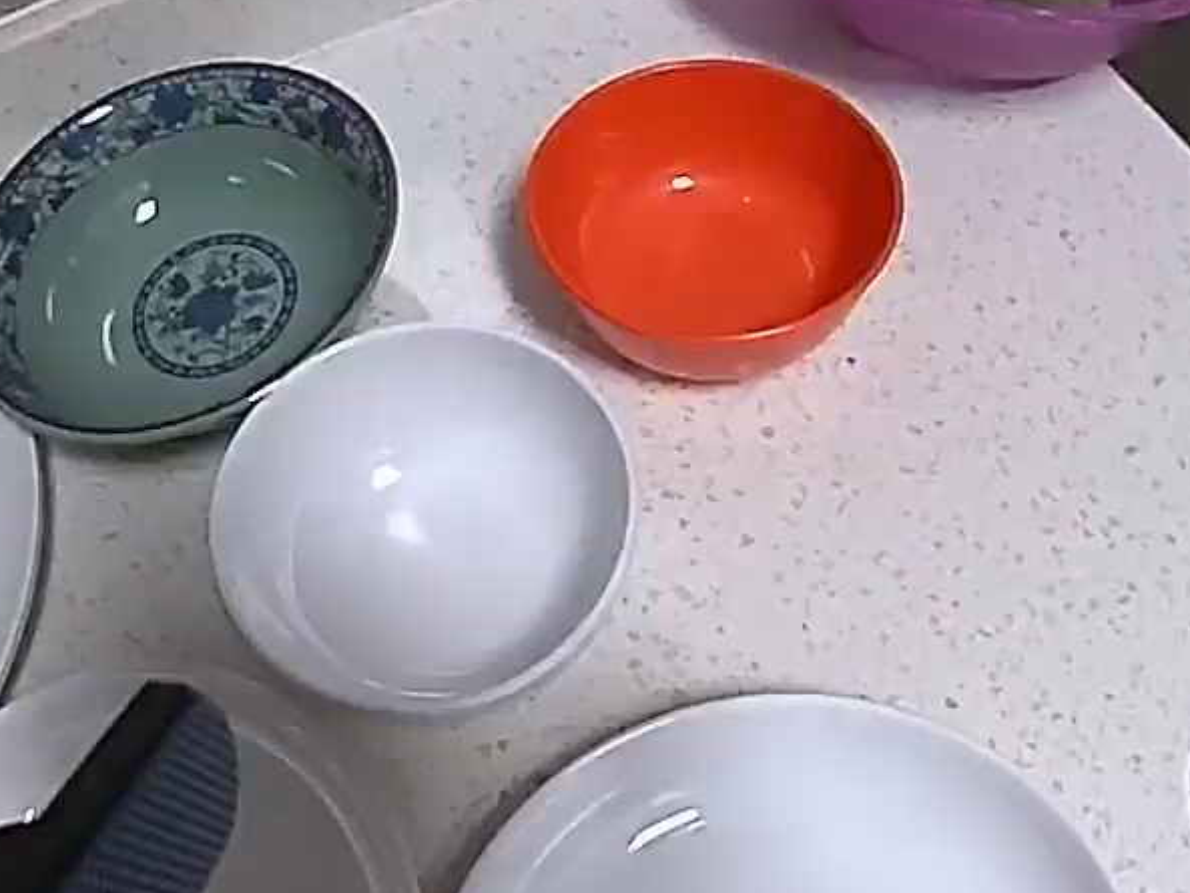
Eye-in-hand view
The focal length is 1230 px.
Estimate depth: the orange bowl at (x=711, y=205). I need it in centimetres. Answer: 41.3 cm
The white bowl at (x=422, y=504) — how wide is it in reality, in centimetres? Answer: 11.8 cm
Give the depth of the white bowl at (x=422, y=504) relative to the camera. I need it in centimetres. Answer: 34.9 cm
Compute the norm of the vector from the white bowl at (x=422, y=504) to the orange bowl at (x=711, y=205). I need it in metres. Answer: 0.141 m
